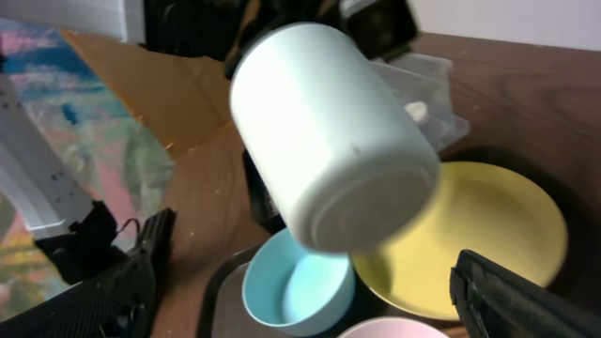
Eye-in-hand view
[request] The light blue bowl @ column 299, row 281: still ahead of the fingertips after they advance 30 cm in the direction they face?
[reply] no
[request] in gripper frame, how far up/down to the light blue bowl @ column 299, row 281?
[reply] down 19.7 cm
